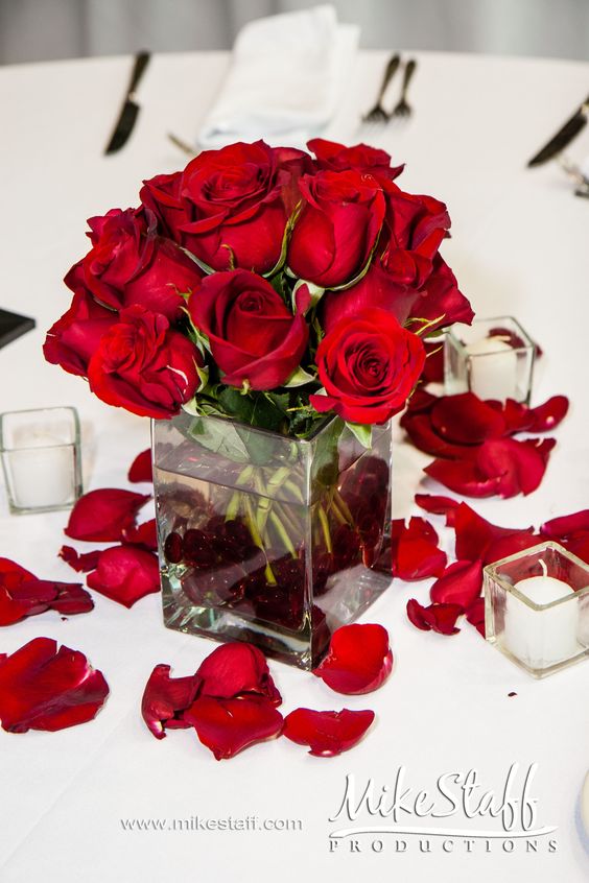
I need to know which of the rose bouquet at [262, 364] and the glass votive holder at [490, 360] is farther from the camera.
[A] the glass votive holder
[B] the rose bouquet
A
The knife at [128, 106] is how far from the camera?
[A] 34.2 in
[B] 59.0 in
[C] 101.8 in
B
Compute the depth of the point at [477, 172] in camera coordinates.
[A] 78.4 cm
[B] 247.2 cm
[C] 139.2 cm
C
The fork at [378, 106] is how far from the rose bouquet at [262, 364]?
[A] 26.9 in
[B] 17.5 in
A
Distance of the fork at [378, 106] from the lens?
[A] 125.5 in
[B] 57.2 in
B
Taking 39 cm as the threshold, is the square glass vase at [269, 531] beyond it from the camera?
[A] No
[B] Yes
B
